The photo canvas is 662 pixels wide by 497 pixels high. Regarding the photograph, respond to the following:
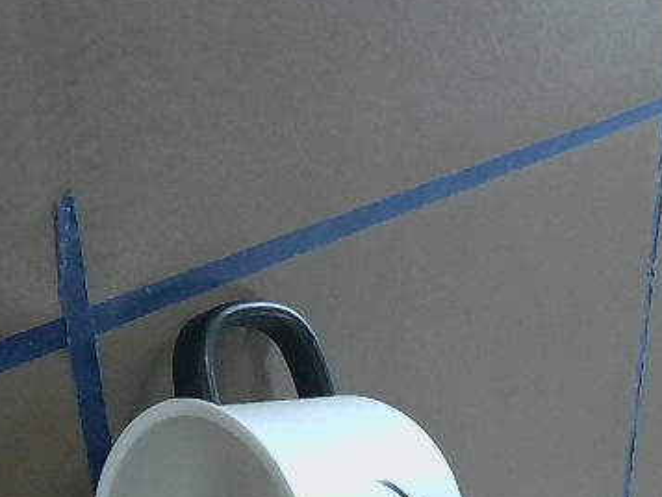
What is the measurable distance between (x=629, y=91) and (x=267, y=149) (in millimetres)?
269

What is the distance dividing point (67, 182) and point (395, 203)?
148 mm

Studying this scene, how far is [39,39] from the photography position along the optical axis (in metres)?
0.24

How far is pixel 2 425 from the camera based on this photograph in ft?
0.77

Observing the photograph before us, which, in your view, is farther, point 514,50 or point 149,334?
point 514,50

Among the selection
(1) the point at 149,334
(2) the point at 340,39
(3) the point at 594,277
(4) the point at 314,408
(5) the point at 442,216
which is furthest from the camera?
(3) the point at 594,277

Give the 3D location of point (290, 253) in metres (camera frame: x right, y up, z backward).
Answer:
(-0.015, -0.002, -0.311)

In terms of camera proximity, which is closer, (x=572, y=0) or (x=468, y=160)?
(x=468, y=160)

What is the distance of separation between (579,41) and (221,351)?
0.872 ft

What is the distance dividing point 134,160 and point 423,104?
5.64 inches

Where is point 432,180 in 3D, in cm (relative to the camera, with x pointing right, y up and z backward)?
(4.3, 2.8, -37.0)

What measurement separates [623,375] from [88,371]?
35.4cm

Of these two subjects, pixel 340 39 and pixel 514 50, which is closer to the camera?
pixel 340 39

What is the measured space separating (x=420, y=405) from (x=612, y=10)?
240 millimetres

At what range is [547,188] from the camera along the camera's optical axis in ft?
1.43

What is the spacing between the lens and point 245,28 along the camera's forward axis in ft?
0.95

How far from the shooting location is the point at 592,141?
0.47m

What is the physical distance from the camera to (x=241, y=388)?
11.73 inches

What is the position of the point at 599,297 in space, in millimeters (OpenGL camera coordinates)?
(146, -27, -482)

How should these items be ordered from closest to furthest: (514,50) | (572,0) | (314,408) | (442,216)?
(314,408) < (442,216) < (514,50) < (572,0)

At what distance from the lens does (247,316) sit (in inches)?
10.87

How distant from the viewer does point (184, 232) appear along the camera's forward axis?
0.28 meters

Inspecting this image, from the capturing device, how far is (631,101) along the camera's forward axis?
1.616 ft
